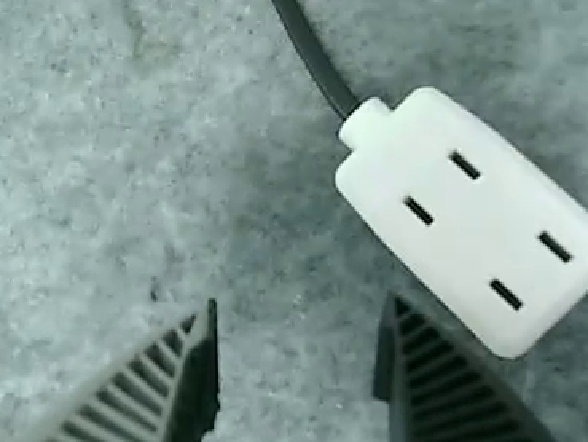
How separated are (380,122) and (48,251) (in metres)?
0.087

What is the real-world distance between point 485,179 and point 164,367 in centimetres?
6.5

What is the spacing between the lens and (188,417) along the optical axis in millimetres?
105

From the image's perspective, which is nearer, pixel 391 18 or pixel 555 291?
pixel 555 291

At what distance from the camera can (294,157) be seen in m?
0.161

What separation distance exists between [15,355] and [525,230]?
0.399 feet

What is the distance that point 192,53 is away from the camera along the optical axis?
0.549 feet

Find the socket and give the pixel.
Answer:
(478, 217)

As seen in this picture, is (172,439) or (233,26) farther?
(233,26)

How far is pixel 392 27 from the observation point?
157mm

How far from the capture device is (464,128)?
133mm

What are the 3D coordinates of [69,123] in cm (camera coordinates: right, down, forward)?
(-5.4, -2.3, 17.4)

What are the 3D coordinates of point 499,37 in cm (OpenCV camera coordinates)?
(4.3, -3.9, 15.2)

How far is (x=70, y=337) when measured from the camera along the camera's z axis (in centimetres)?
17.1

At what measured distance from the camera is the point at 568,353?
14.6 cm

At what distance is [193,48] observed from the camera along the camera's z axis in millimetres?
167
